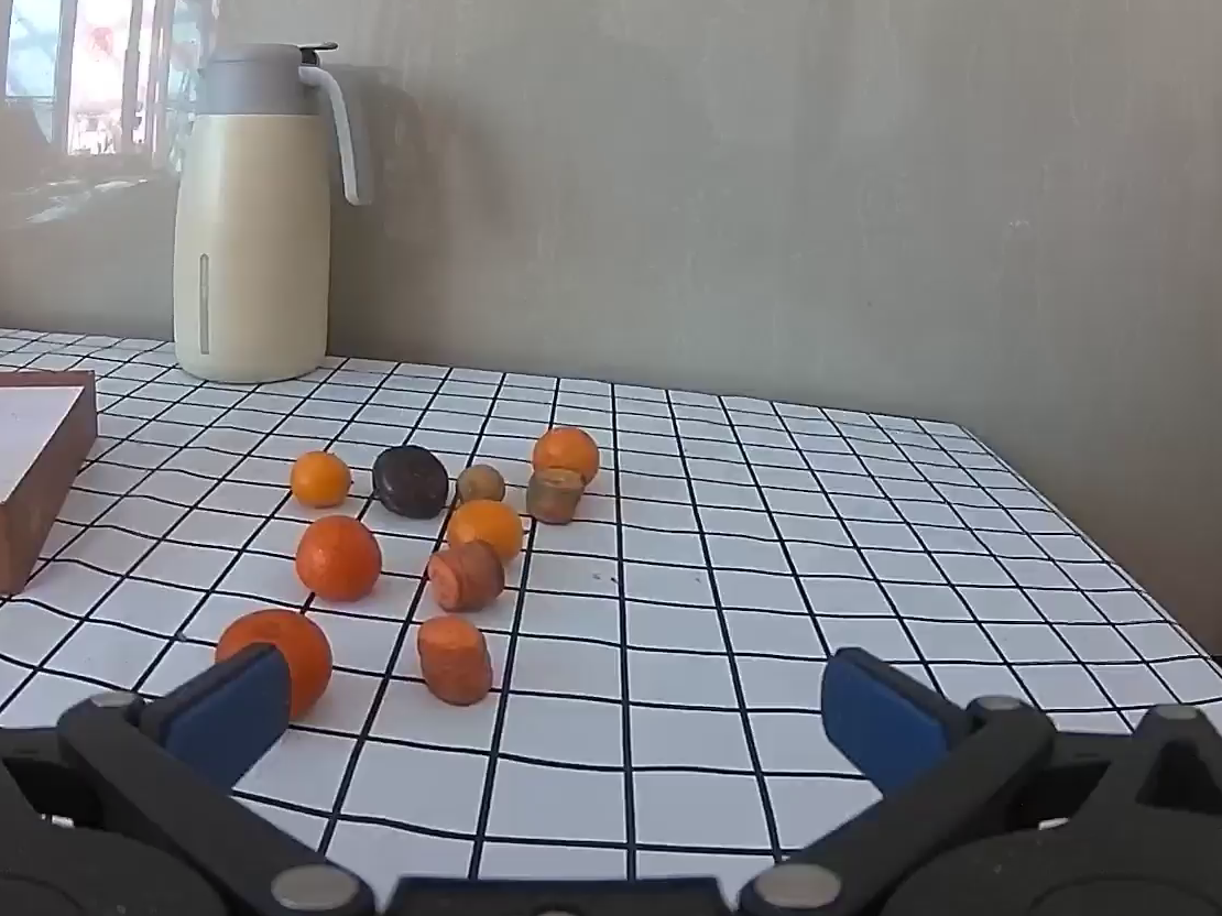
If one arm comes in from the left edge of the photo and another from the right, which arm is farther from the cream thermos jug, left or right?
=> right
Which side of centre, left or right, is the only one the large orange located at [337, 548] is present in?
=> left
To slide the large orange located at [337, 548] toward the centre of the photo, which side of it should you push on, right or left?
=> left
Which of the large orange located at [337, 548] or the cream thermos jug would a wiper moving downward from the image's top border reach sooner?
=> the cream thermos jug
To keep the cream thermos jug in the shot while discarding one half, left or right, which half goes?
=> right
